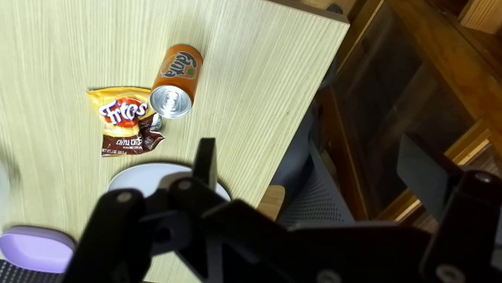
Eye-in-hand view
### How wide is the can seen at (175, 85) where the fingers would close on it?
5.3 cm

